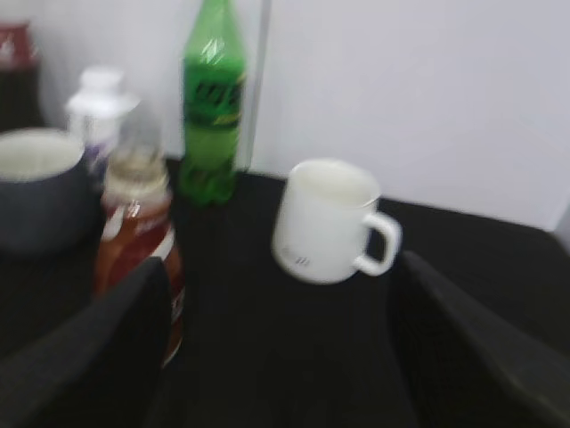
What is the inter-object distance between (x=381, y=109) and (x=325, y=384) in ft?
1.17

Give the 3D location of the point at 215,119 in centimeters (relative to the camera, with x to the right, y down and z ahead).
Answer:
(-7.8, -8.5, 47.1)

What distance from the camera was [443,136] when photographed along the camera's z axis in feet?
1.89

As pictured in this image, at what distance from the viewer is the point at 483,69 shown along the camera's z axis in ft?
1.72

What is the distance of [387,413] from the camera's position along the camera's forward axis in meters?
0.33

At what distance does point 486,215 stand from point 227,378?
1.446 ft

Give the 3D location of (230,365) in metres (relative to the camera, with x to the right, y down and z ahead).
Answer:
(-0.046, 0.134, 0.352)

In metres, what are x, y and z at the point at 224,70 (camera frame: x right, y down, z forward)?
(-0.062, -0.127, 0.440)

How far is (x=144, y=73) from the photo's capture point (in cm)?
57.7

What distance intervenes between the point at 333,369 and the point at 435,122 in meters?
0.35

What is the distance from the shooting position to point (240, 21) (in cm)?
52.1

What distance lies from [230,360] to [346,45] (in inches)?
14.95

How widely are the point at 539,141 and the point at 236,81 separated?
39.0 centimetres

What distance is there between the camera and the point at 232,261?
0.46 meters

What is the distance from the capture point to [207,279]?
432mm

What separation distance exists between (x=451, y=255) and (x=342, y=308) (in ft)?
0.59

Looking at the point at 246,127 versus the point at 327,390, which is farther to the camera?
the point at 246,127

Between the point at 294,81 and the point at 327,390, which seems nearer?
the point at 327,390

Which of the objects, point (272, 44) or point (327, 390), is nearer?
point (327, 390)

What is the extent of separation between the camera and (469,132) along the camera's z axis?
56.7 centimetres

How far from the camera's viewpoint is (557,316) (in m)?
0.46
